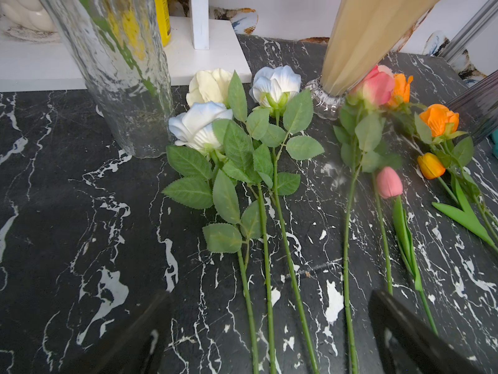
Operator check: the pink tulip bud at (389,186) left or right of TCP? right
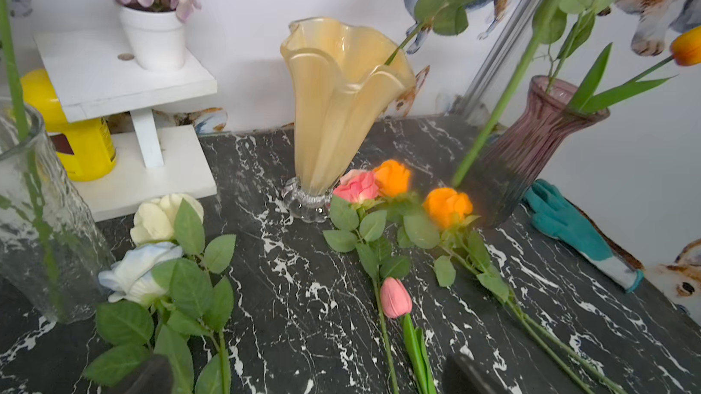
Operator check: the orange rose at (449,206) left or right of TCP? right
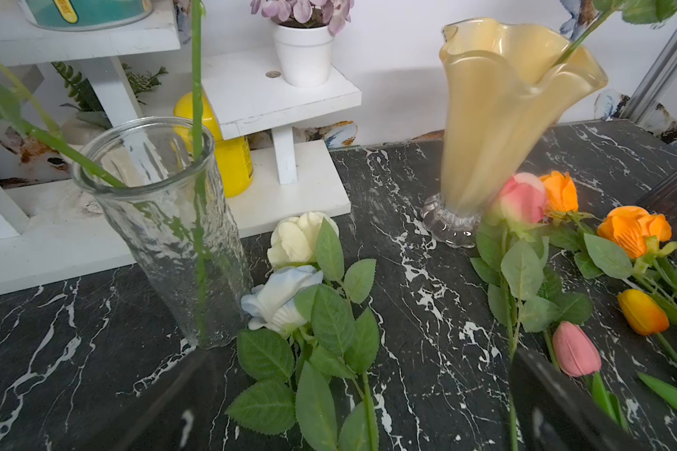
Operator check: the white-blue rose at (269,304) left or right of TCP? left
